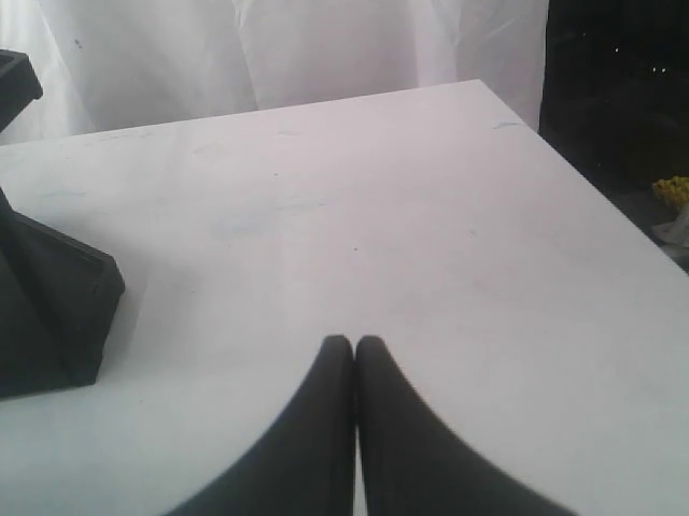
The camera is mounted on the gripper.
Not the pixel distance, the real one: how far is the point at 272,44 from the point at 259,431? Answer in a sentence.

A string stretched from the point at 272,44 to the point at 259,431 would measure 567 mm.

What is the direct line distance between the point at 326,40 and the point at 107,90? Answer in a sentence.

The vector from the point at 326,40 to the point at 107,90 has a length of 315 mm.

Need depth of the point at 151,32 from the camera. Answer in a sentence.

In camera coordinates, the point at 151,32 has a depth of 710 mm.

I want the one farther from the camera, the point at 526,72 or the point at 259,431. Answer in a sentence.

Ranking the point at 526,72 and the point at 259,431 by depth, the farther comes out as the point at 526,72.

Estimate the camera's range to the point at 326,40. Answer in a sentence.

Seen from the camera, the point at 326,40 lies at a depth of 727 mm.

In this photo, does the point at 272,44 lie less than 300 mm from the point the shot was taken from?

nope

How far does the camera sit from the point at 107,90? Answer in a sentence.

The depth of the point at 107,90 is 748 mm.

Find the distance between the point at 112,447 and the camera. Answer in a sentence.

The camera is separated from the point at 112,447 by 305 mm.

